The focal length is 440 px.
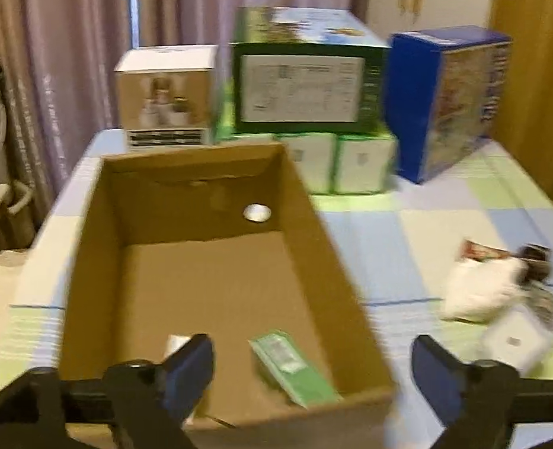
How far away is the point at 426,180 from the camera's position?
683 mm

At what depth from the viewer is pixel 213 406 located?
0.367 metres

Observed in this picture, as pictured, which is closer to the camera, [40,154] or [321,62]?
[321,62]

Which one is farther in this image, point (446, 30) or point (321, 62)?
point (446, 30)

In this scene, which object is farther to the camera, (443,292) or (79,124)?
(79,124)

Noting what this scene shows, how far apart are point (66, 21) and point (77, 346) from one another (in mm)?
1477

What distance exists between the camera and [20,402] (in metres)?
0.080

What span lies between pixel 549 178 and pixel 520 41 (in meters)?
0.388

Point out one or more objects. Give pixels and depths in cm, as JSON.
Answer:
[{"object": "cardboard box", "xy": [338, 277], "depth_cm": 34.7}]

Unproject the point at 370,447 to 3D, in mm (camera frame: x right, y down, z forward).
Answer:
(65, 160, 283)

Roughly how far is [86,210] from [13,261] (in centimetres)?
68.0

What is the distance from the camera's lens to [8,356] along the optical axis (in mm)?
395

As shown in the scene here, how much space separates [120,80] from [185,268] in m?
0.272

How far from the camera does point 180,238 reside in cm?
54.8

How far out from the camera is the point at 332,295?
0.368 meters

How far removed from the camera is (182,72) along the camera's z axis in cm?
55.9

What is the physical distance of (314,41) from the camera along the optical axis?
0.525 metres

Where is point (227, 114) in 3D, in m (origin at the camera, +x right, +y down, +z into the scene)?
(-0.071, -0.157, 0.615)
